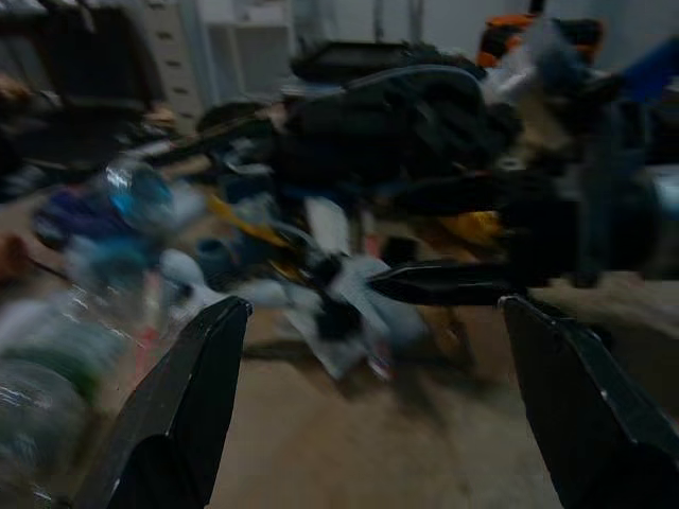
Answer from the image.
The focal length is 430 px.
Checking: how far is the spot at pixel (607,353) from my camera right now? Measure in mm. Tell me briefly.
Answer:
Maybe 78 millimetres.
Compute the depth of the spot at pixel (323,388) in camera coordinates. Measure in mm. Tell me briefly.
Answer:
258 millimetres, roughly.
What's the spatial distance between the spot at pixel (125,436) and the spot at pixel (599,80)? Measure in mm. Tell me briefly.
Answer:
About 226 millimetres apart.
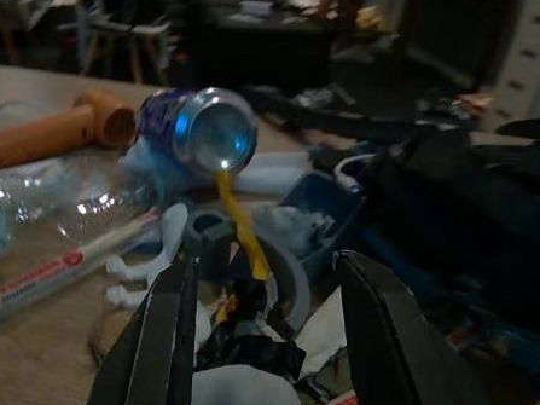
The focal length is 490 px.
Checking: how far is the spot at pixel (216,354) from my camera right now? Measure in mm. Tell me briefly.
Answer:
Maybe 214 millimetres.
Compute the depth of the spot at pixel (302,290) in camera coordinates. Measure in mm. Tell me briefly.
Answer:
241 millimetres, roughly.
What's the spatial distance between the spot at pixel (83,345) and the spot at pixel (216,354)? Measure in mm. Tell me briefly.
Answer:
About 71 millimetres apart.
